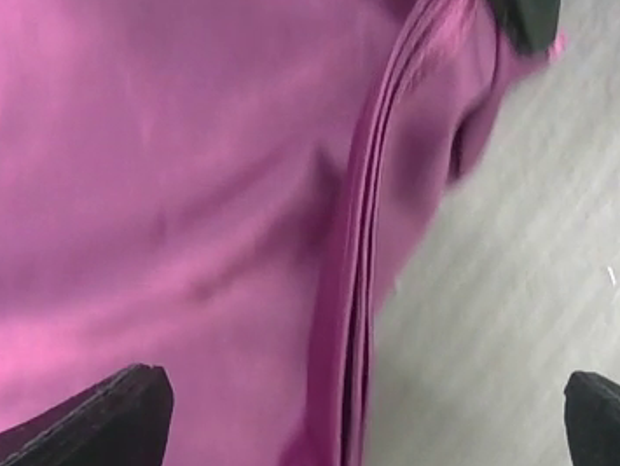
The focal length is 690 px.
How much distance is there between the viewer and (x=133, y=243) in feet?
0.76

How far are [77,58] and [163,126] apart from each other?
35 mm

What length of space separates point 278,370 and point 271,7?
116 mm

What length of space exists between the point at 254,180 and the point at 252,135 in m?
0.01

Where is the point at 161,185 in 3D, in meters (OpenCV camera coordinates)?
(-0.047, -0.015, 0.229)

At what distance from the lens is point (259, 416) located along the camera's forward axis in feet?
0.74

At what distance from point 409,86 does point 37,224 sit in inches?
5.38

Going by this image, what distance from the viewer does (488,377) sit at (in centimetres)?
21.9

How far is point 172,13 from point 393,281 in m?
0.11

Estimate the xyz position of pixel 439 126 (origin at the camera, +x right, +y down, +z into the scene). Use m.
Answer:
(0.033, -0.027, 0.176)

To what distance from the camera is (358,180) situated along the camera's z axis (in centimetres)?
16.3

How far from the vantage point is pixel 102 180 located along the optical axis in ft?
0.76

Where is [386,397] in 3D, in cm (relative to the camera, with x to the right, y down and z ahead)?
(2.6, 5.4, 22.3)

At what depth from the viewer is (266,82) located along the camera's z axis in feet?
0.74

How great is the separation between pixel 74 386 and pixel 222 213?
7.7 centimetres

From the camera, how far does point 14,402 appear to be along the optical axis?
0.24m

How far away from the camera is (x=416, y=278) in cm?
22.3

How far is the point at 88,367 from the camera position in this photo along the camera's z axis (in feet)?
0.76
